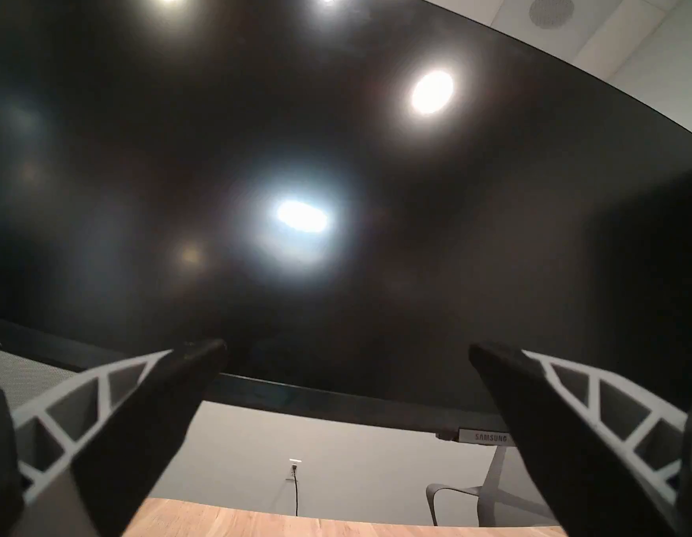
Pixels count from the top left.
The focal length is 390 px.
(1) Which object, point (374, 60) or point (421, 470), has more distance to the camera? Answer in a sentence.
Solution: The farther one is point (421, 470).
(2) Need depth of point (386, 330) from the camera. Use cm. Answer in a sentence.
Solution: It's about 22 cm away.
(3) the depth at point (525, 232), in cm? Tell me briefly.
Solution: 27 cm, roughly.
(4) Can you see whether point (530, 420) or point (346, 316) is farther from the camera? Answer in a sentence.
Solution: My answer is point (346, 316).
(5) At what distance from the camera does point (121, 66) appear, in cm? Answer in a sentence.
Solution: The camera is 22 cm from point (121, 66).
